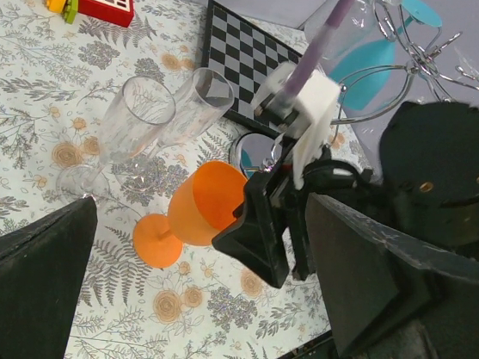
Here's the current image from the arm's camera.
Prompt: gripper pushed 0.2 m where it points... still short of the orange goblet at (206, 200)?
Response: no

